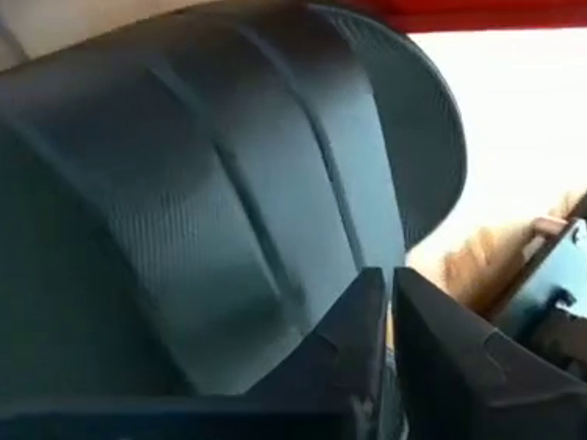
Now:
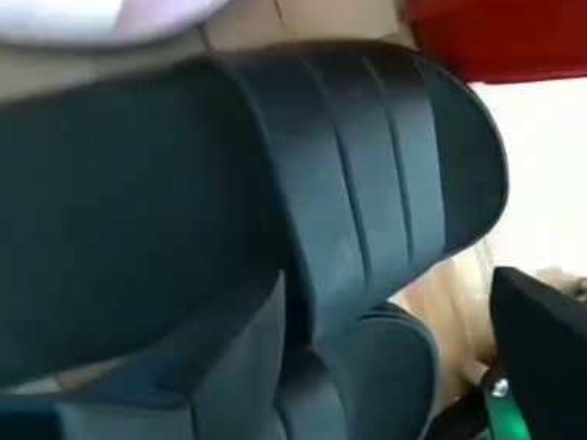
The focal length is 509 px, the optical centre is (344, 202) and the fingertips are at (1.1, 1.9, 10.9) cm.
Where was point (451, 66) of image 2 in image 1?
[381, 15]
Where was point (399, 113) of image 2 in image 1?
[324, 103]
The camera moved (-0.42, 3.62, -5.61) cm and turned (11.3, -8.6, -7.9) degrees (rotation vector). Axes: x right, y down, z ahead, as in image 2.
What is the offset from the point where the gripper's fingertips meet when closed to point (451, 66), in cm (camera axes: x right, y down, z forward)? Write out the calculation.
In image 1: (381, 15)
Lens distortion: small
Without the rotation = (381, 15) rotated by (-11.3, 8.6, 7.9) degrees = (474, 131)
Disparity in y = 131 - 66 = 65 px
Pixels from centre = 131 - 202 = -71 px
Depth = (focal length * move down - pixels from centre * move ahead) / disparity = (509 * 3.62 - (-71) * (-5.61)) / 65 = (1842.58 - 398.31) / 65 = 1444.27 / 65 = 22.2 cm
Right of the camera = (x - centre x) * depth / focal length = (451 - 344) * 22.2 / 509 = 4.7 cm
Down from the camera = (y - centre y) * depth / focal length = (66 - 202) * 22.2 / 509 = -5.9 cm
Offset = (right, down, depth) - fingertips = (4.7, -5.9, 22.2) - (1.1, 1.9, 10.9) = (3.6, -7.8, 11.3) cm
Is that point where the fingertips would close? no
